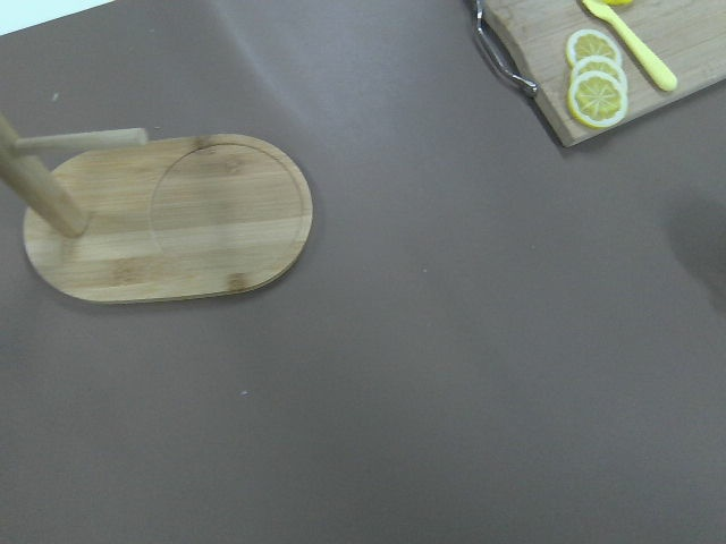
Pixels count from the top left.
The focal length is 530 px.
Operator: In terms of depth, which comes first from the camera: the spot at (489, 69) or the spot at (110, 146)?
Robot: The spot at (110, 146).
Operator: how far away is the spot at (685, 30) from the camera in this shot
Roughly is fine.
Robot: 22 in.
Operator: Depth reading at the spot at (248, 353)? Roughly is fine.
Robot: 16 in.
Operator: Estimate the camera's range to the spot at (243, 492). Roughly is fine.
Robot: 15 in.
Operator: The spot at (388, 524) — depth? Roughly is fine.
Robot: 15 in.
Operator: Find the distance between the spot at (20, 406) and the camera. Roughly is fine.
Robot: 15 in.
